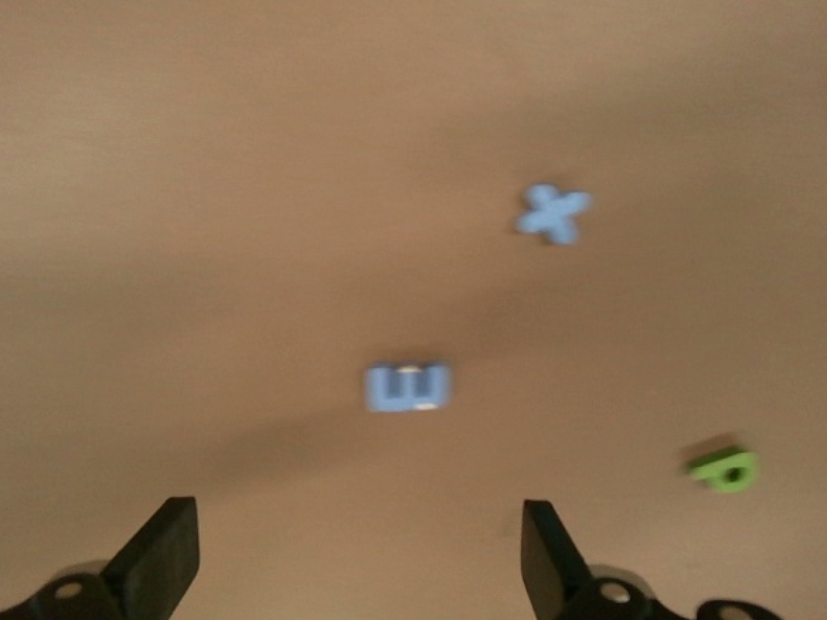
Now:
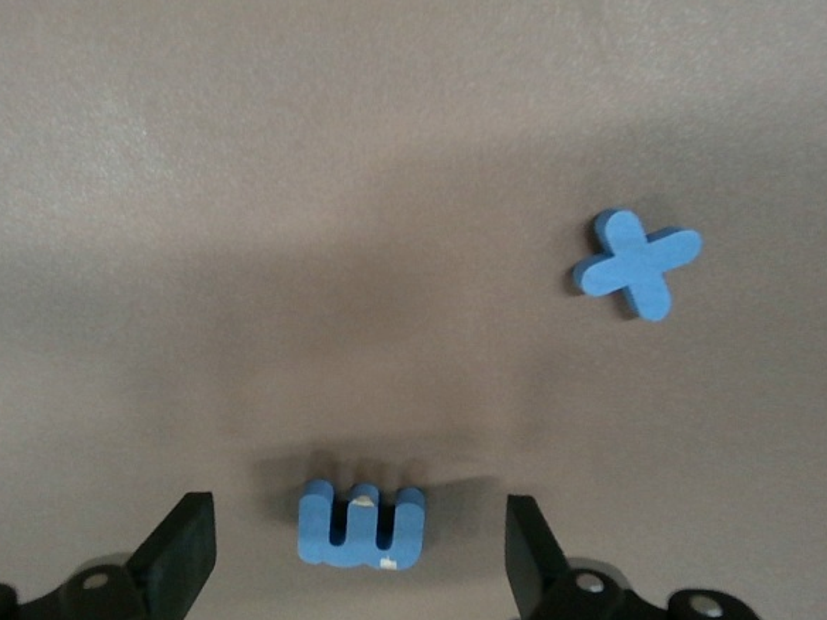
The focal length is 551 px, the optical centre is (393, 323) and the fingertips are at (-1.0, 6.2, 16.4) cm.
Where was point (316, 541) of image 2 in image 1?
[377, 398]
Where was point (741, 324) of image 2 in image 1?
[619, 242]
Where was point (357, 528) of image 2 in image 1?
[406, 385]
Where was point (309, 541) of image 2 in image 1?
[372, 399]
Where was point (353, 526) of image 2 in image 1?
[403, 385]
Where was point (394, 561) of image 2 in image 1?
[433, 403]
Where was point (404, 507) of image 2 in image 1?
[438, 368]
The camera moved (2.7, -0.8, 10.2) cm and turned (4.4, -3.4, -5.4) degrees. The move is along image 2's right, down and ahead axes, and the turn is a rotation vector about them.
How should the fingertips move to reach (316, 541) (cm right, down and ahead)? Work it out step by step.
In image 1: (377, 398)
Lens distortion: small
With the camera's turn undone = (377, 398) rotated by (-4.4, 3.4, 5.4) degrees = (401, 441)
Parallax in y = 441 - 541 = -100 px
Pixels from centre = 441 - 323 = 118 px
Depth = (focal length * move down - pixels from centre * move ahead) / parallax = (551 * (-0.8) - 118 * 10.2) / (-100) = (-440.8 - 1203.6) / (-100) = -1644.4 / (-100) = 16.4 cm
Right of the camera = (x - centre x) * depth / focal length = (316 - 393) * 16.4 / 551 = -2.3 cm
Down from the camera = (y - centre y) * depth / focal length = (541 - 323) * 16.4 / 551 = 6.5 cm
From the fingertips = (right, down, depth) - fingertips = (-2.3, 6.5, 16.4) - (-1.0, 6.2, 16.4) = (-1.3, 0.3, 0.0) cm
Between the fingers? yes
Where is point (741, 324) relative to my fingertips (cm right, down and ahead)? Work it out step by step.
In image 1: (619, 242)
Lens distortion: small
With the camera's turn undone = (619, 242) rotated by (-4.4, 3.4, 5.4) degrees = (661, 307)
Parallax in x = 661 - 741 = -80 px
Pixels from centre = 661 - 393 = 268 px
Depth = (focal length * move right - pixels from centre * move ahead) / parallax = (551 * 2.7 - 268 * 10.2) / (-80) = (1487.7 - 2733.6) / (-80) = -1245.9 / (-80) = 15.6 cm
Right of the camera = (x - centre x) * depth / focal length = (741 - 393) * 15.6 / 551 = 9.9 cm
Down from the camera = (y - centre y) * depth / focal length = (324 - 323) * 15.6 / 551 = 0.0 cm
From the fingertips = (right, down, depth) - fingertips = (9.9, 0.0, 15.6) - (-1.0, 6.2, 16.4) = (10.9, -6.2, -0.8) cm
Between the fingers? no
